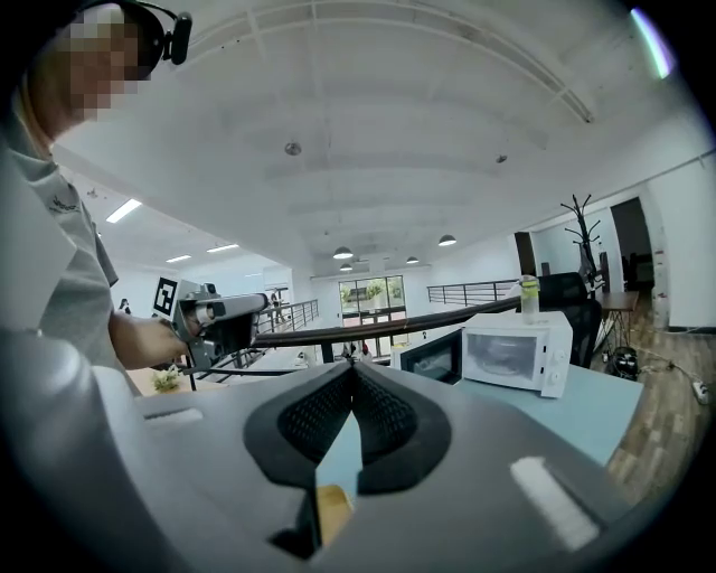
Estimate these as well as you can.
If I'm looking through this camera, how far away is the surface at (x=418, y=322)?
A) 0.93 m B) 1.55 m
A) 0.93 m
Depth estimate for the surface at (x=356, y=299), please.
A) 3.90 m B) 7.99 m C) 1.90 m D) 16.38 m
B) 7.99 m
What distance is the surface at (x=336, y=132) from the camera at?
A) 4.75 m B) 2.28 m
B) 2.28 m
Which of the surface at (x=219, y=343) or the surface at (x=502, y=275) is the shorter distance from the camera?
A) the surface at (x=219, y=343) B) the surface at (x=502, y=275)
A) the surface at (x=219, y=343)
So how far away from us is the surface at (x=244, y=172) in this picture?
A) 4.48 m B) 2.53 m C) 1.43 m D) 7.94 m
B) 2.53 m
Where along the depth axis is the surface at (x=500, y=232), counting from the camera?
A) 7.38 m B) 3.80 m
B) 3.80 m
